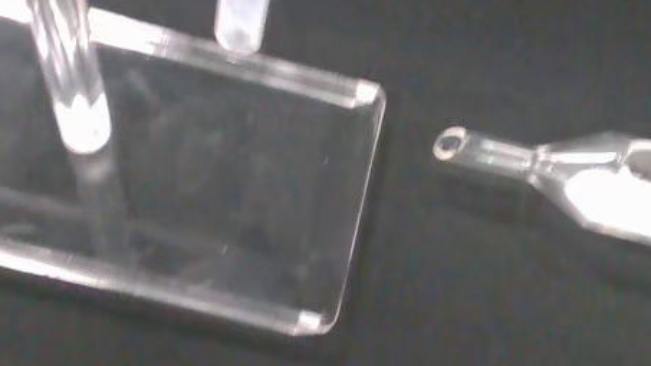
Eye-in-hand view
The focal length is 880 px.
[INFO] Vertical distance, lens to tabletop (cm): 28.6
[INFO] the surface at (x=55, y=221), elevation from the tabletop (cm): 0.0
